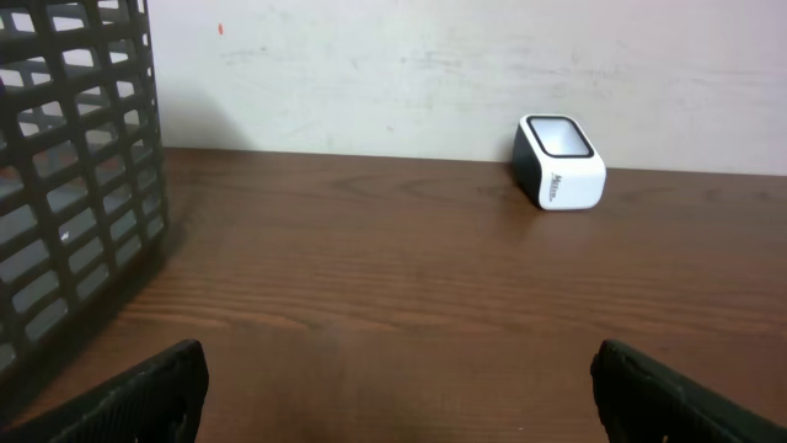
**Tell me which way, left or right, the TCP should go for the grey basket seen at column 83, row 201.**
Left.

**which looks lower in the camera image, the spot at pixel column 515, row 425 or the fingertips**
The spot at pixel column 515, row 425.

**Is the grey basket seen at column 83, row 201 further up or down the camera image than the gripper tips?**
Up.

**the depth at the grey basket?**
250 mm.

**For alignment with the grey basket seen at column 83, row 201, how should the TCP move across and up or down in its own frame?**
198 mm to the left and 26 mm down.

